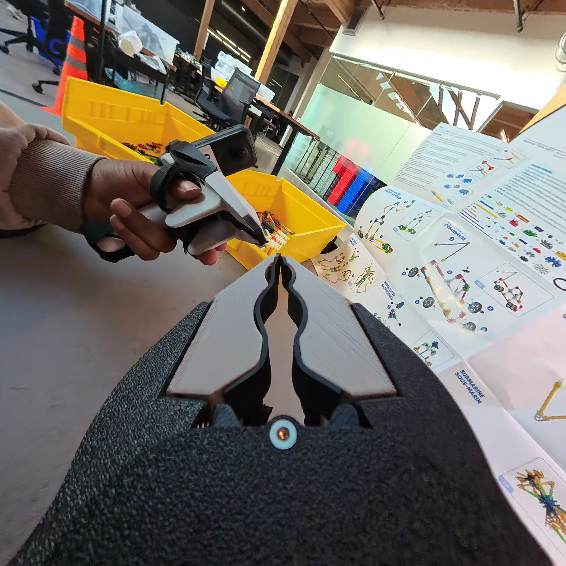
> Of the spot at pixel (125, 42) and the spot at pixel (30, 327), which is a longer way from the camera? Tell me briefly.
The farther one is the spot at pixel (125, 42).
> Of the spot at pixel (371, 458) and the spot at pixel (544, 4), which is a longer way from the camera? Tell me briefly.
The farther one is the spot at pixel (544, 4).
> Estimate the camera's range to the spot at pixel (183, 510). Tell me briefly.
Somewhere near 4.1 cm.
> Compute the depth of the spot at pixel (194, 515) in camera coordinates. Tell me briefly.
Looks like 4.1 cm.
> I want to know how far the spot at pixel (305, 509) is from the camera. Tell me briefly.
It's roughly 4.2 cm from the lens.
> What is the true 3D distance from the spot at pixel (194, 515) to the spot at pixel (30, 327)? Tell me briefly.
Somewhere around 23.9 cm.
